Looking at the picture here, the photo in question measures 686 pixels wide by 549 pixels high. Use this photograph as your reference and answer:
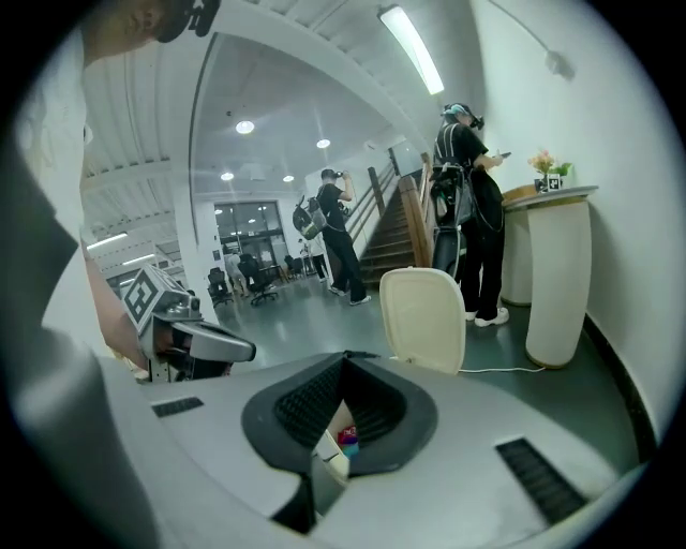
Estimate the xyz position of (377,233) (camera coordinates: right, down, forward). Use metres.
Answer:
(0.739, -0.860, 3.521)

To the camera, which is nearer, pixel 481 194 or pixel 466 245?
pixel 481 194

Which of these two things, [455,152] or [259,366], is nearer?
[455,152]

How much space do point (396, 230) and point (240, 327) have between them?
128.69 inches

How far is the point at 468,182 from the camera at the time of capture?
726 mm

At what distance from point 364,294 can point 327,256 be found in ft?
3.147

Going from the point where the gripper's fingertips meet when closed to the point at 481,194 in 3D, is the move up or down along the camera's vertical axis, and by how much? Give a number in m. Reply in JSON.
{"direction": "up", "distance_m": 0.498}

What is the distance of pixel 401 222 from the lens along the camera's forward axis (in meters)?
3.244

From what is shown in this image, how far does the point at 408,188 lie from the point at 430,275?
66.11 inches

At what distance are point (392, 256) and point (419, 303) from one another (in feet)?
8.065

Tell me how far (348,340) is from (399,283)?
111.0 cm

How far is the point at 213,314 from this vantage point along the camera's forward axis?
6.806 feet

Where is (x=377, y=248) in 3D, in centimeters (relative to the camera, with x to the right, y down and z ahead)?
(64.8, -46.0, 311.3)

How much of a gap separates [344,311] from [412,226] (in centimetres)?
126.6

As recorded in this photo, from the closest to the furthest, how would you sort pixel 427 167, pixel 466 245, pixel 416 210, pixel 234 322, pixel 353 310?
1. pixel 466 245
2. pixel 416 210
3. pixel 353 310
4. pixel 234 322
5. pixel 427 167

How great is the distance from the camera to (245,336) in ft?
5.735

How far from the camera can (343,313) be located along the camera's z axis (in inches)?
74.05

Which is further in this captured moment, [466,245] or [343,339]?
[343,339]

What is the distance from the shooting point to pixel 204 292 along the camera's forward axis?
200.6cm

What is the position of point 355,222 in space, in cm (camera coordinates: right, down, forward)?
(21.9, -101.6, 325.4)

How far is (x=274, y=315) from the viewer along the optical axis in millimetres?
2346

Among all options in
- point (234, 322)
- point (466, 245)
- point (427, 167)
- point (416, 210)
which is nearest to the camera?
point (466, 245)

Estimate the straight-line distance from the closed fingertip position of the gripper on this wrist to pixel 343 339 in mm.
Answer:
1336

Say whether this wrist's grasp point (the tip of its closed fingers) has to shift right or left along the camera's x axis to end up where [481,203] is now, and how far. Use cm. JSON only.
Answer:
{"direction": "right", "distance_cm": 80.2}

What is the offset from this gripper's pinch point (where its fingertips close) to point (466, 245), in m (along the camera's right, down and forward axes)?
(0.775, -0.221, 0.765)

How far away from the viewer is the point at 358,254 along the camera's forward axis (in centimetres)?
321.8

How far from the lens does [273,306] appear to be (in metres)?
2.918
